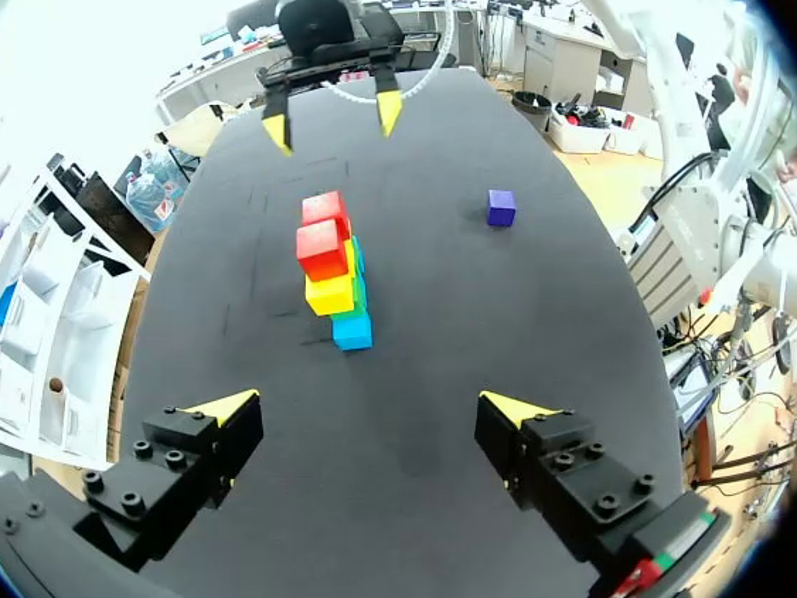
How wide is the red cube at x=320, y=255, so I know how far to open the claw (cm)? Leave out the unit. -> 3.2
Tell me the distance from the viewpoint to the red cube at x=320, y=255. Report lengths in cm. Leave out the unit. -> 20.1
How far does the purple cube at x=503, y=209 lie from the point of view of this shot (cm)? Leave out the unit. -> 30.4
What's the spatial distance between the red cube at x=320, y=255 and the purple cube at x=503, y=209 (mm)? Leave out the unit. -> 222
